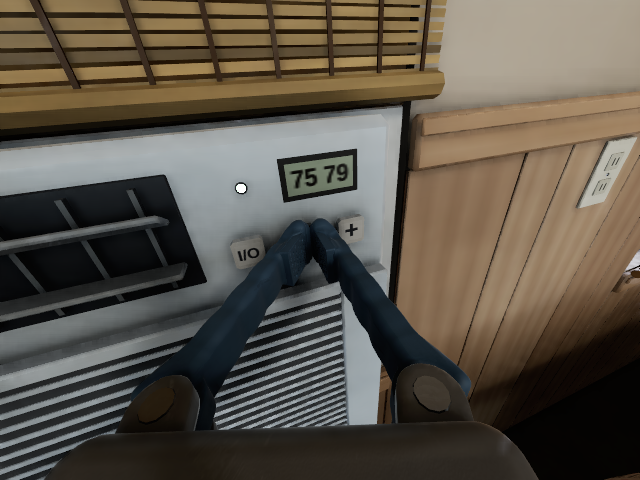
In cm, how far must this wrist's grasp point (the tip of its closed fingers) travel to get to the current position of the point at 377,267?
7.0

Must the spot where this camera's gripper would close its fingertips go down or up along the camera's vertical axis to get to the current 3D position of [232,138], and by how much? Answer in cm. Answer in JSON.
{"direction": "up", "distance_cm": 6.0}

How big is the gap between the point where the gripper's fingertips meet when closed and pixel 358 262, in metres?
0.061

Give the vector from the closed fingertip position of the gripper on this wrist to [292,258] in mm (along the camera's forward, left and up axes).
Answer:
(-36, 10, -13)

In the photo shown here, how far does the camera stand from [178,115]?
0.568ft

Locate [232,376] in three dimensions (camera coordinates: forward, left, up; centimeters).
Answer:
(20.3, 7.7, -11.9)

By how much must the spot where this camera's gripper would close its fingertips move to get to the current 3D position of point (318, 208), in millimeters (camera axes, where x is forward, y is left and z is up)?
(0, -5, 22)

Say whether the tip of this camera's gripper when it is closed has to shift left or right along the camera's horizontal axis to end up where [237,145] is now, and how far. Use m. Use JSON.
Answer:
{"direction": "left", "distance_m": 0.044}

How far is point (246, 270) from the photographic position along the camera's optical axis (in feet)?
0.592

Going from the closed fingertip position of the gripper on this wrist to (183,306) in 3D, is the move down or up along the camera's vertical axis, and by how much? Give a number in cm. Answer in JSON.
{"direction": "down", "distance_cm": 5.3}

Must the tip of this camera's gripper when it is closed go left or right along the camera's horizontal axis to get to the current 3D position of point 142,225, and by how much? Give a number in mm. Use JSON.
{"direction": "left", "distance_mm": 88}

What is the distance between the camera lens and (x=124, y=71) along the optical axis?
0.161 m

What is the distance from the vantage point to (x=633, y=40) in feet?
1.033

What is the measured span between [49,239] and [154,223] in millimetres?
45

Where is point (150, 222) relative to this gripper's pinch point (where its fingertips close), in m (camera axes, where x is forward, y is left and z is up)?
(-0.053, 0.084, 0.008)

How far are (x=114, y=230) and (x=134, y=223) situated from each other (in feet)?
0.035

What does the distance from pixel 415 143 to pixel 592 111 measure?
273 mm

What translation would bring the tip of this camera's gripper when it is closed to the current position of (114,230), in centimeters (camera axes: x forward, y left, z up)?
(-5.6, 10.1, 0.3)

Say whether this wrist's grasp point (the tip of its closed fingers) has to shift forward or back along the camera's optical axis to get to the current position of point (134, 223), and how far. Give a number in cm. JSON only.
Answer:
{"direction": "back", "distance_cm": 5.5}

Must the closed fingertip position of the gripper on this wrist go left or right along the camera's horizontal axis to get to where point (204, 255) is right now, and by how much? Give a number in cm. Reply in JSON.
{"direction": "left", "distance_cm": 7.6}
